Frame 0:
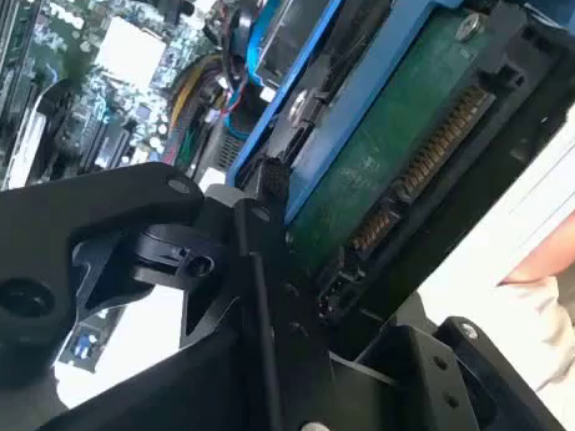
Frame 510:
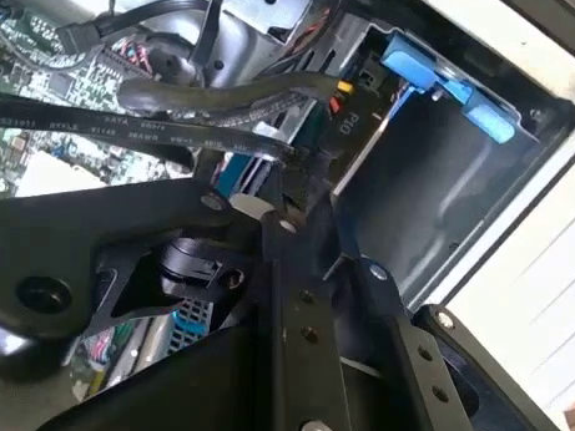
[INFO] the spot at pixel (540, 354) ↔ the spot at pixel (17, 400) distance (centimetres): 42.6
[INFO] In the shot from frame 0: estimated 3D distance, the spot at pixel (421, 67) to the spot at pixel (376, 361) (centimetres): 6.4
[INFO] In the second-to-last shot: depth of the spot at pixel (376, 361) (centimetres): 10.4
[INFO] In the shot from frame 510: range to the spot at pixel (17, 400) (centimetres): 6.3
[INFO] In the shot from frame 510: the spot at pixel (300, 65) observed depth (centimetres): 20.3
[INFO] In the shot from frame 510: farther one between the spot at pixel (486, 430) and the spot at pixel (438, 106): spot at pixel (438, 106)
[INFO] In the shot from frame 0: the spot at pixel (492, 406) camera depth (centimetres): 10.2
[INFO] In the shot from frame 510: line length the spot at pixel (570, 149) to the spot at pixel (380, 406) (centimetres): 10.8
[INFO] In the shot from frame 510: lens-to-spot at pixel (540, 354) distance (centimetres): 40.1
